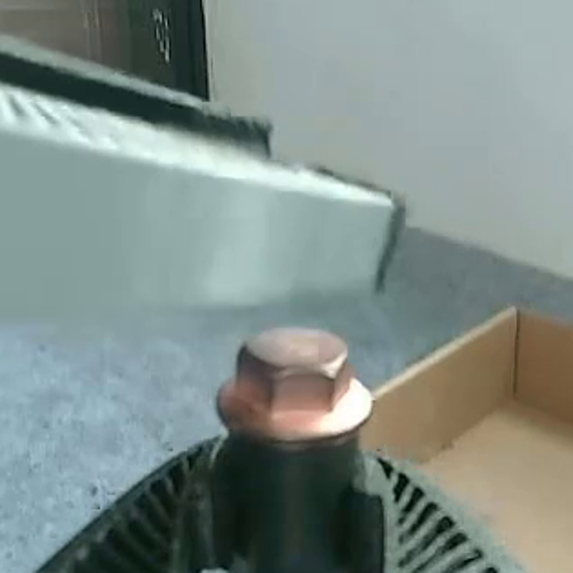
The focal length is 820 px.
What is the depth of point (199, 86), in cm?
76.2
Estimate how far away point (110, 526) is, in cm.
10.0
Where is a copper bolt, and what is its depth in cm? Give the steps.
Location: (291, 392)
Endpoints: (294, 328), (294, 441)
Apparent size = 441 - 328 = 113 px
Physical size ≈ 1.6 cm
Distance = focal length × physical size / apparent size = 820 × 1.6 / 113 = 11.6 cm
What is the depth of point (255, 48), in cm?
70.3
